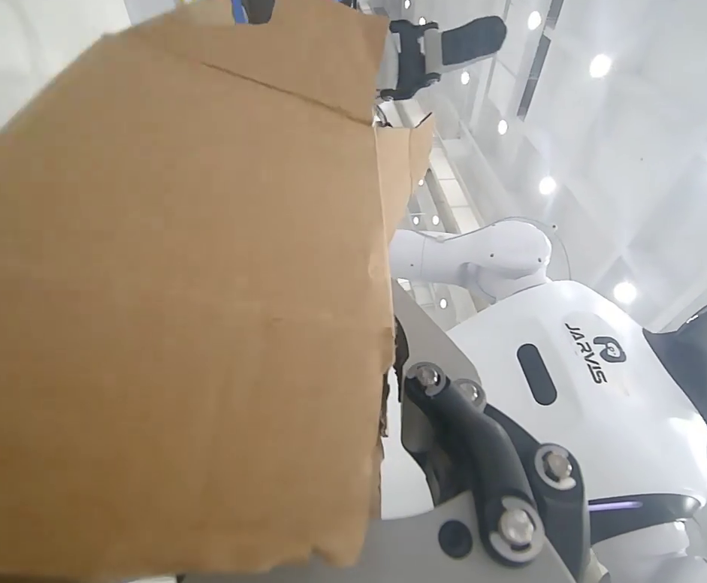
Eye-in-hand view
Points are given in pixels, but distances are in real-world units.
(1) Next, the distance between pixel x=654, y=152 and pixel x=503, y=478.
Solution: That's roughly 5.04 meters.
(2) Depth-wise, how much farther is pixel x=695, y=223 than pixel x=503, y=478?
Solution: Something like 3.24 meters.
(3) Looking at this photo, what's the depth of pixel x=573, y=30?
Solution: Pixel x=573, y=30 sits about 4.03 meters away.
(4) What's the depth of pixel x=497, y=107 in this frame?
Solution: Around 5.50 meters.
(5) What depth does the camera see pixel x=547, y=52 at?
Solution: I'd say 4.47 meters.
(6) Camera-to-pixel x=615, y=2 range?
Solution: The depth is 3.48 meters.
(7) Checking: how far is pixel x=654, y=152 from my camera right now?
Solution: It's about 3.56 meters away.
